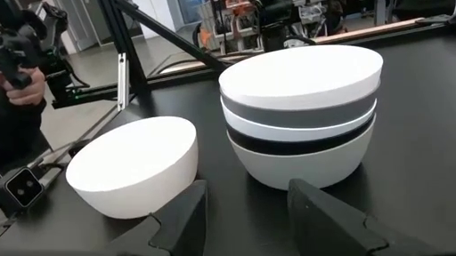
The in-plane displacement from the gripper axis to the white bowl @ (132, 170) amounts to 13.2cm left and 12.1cm down.
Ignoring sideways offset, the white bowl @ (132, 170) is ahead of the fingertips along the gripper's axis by 26.2cm.
